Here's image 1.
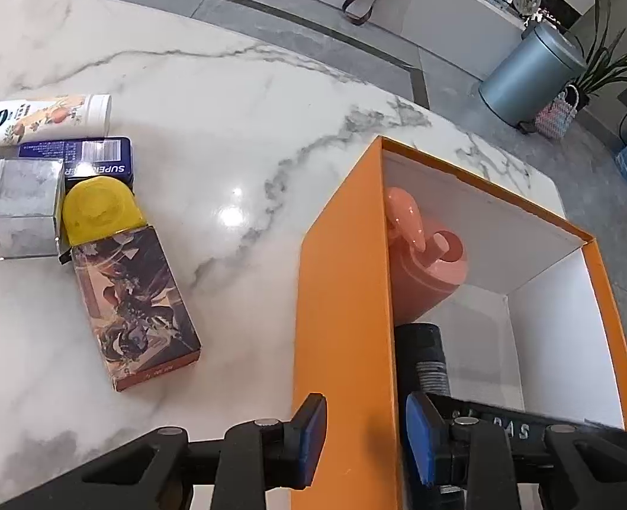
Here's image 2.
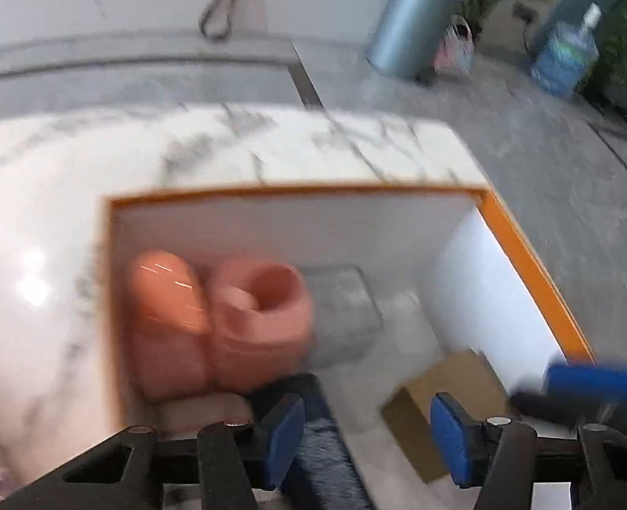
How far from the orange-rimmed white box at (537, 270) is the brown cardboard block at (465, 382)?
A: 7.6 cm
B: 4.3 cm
A
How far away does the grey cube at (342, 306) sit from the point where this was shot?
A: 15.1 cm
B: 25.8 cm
B
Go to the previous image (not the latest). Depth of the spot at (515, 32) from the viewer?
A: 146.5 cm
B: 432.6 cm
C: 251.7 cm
A
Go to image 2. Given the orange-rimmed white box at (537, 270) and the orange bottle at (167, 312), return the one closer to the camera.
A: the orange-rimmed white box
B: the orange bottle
B
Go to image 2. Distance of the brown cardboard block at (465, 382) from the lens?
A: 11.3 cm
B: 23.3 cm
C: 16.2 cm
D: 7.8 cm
B
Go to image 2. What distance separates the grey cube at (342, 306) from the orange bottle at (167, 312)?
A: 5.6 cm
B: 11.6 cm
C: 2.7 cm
B
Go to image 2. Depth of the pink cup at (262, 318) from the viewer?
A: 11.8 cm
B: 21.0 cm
B
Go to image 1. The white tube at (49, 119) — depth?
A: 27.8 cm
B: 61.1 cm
A
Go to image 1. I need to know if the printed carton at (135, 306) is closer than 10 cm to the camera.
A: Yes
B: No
B
